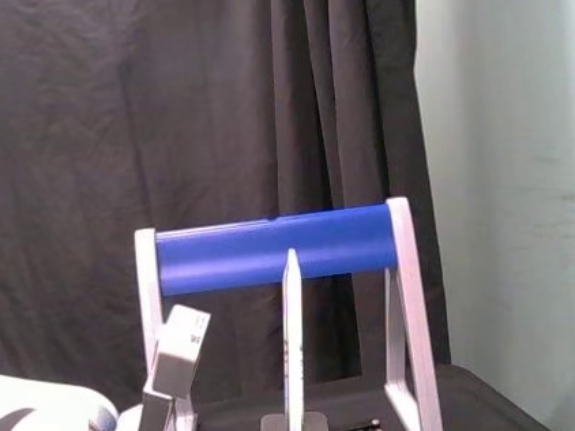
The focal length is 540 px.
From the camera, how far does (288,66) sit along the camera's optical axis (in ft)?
3.48

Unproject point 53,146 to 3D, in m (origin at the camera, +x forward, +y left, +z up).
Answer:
(1.298, 0.576, 0.170)

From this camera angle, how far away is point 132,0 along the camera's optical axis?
4.008 feet

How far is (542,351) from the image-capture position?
1.05 meters

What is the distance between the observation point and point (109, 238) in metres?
1.30

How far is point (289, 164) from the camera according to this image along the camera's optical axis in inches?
42.34

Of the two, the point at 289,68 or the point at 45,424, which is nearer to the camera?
the point at 45,424

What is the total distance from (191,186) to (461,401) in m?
0.79

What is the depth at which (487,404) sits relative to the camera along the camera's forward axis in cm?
67.1

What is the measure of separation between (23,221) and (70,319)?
27.7cm

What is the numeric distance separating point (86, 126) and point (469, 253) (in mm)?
959

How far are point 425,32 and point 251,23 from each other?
17.61 inches

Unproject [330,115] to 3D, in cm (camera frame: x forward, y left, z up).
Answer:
(99.5, -7.7, 18.3)

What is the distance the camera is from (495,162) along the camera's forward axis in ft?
3.68

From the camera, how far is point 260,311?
1.17 meters

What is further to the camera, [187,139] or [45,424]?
[187,139]

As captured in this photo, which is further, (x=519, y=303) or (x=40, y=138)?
(x=40, y=138)
